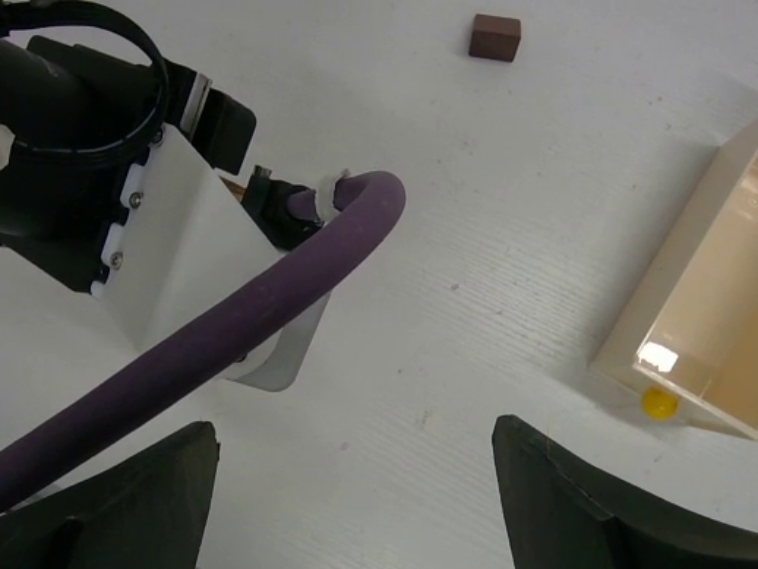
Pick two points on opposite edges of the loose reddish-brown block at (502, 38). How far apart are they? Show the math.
Real size ≈ 2.9 cm
Edge pixels: (472, 35), (519, 41)
Size in the image = √((519 − 472)² + (41 − 35)²) = 47 px
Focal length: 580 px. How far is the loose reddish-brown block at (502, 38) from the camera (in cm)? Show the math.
Distance from the camera = focal length × real size ÷ size in the image = 580 × 2.9 ÷ 47 = 35.8 cm
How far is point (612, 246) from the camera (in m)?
0.363
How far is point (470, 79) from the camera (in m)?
0.371
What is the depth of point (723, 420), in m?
0.288
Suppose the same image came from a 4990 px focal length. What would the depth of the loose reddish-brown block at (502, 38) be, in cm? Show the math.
Distance from the camera = focal length × real size ÷ size in the image = 4990 × 2.9 ÷ 47 = 307.9 cm
